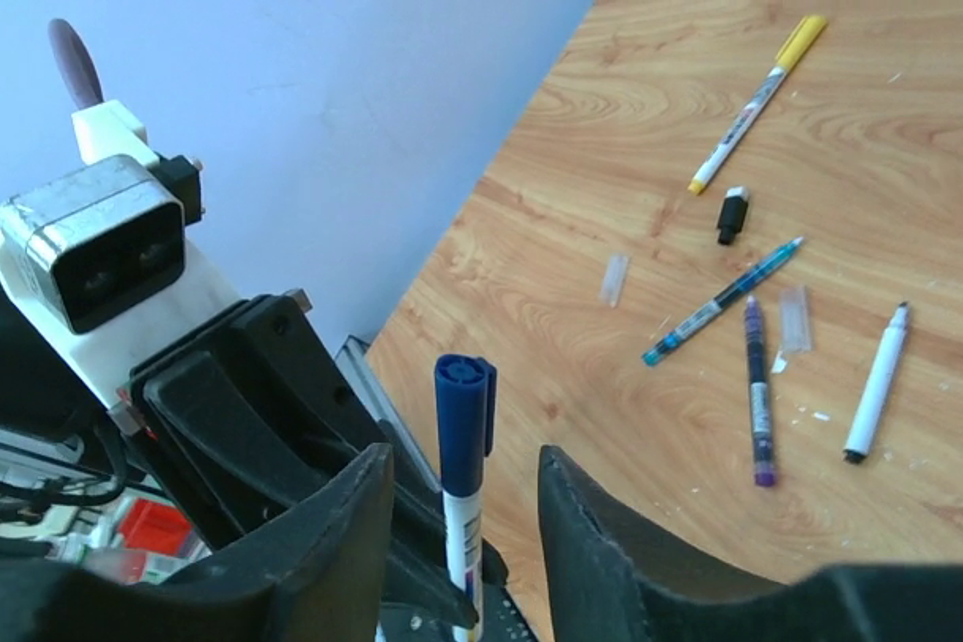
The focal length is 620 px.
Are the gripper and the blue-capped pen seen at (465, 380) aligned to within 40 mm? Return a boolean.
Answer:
True
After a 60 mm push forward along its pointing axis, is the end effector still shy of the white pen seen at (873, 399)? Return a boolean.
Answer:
True
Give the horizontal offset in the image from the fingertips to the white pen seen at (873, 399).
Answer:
202 mm to the right
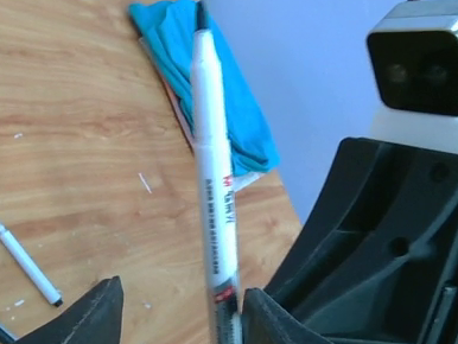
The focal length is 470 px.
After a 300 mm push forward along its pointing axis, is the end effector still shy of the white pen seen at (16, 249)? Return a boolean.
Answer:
False
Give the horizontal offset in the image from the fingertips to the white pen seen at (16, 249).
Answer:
130 mm to the left
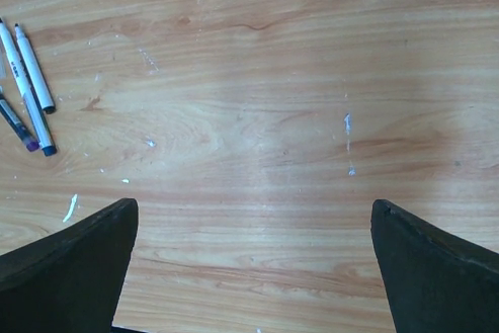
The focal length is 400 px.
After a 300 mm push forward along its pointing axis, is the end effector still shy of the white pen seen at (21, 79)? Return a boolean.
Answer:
False
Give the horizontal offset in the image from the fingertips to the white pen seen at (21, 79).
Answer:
206 mm to the left
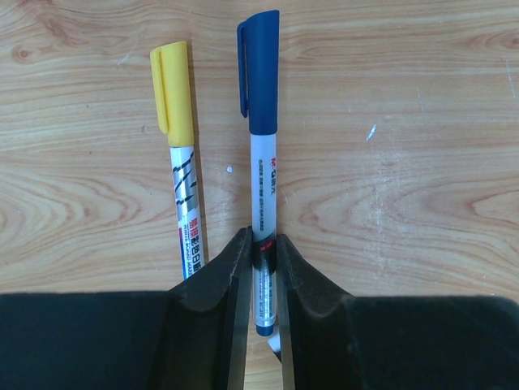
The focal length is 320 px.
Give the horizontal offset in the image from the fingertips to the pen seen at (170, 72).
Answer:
37 mm to the left
